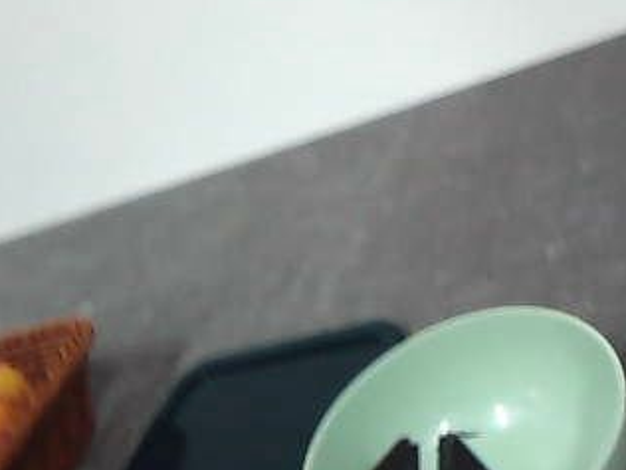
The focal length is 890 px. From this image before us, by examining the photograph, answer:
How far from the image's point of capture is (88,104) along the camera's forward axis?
0.888 m

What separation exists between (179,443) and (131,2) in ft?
1.432

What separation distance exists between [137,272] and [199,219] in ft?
0.238

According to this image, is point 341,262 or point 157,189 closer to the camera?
point 341,262

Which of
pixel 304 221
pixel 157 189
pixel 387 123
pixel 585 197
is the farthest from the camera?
pixel 157 189

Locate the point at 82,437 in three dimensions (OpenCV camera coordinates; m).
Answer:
(-0.140, 0.124, 0.569)

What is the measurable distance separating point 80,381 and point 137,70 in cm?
37.8

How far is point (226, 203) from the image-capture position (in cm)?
80.7

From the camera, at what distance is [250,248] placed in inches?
27.83

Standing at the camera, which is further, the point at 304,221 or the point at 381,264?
the point at 304,221

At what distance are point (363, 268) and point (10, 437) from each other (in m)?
0.231

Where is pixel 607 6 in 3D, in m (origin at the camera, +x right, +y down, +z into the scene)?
(0.232, -0.181, 0.690)

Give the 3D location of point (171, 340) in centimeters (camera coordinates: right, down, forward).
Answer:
(-9.8, 7.4, 64.3)

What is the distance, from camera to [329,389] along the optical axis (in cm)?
49.7

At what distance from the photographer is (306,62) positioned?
79.6cm

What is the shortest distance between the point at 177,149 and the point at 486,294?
46.6cm

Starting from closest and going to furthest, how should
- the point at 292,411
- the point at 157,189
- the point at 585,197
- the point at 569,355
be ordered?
the point at 569,355
the point at 292,411
the point at 585,197
the point at 157,189

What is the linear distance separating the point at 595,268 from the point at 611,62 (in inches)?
10.21

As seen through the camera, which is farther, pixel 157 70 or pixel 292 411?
pixel 157 70

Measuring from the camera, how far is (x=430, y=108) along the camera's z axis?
764 millimetres

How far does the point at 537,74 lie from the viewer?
717 mm

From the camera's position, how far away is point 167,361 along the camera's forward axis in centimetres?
62.1

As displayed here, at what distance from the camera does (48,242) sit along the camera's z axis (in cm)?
95.1
